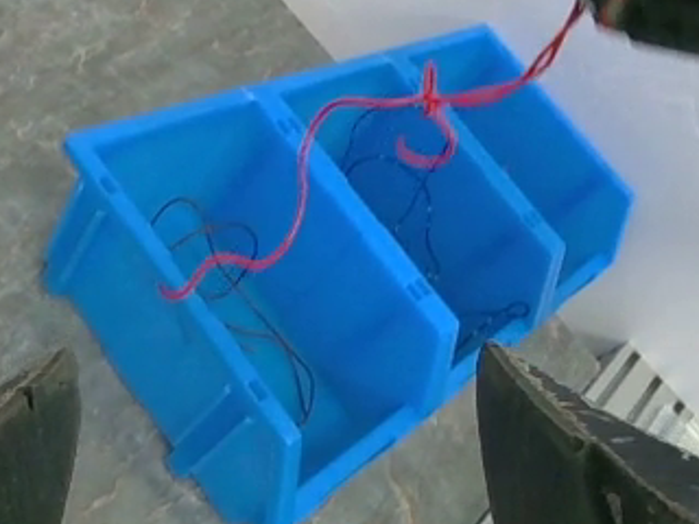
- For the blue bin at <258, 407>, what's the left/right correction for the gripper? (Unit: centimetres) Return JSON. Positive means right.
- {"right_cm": -1.2}
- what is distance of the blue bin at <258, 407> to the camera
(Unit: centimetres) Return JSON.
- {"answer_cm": 42.4}
